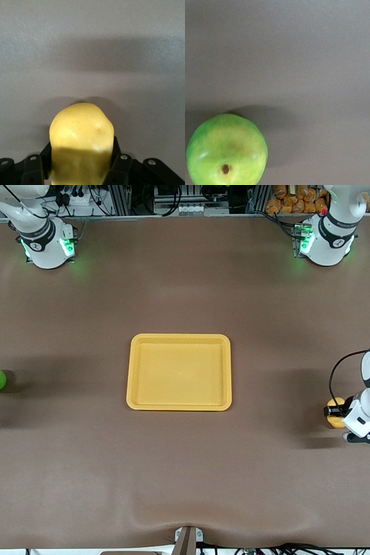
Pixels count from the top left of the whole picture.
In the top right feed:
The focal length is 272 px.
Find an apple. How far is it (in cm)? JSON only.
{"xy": [226, 155], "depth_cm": 25.6}
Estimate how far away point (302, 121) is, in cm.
30.5
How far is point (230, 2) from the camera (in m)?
0.250
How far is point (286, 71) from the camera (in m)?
0.279
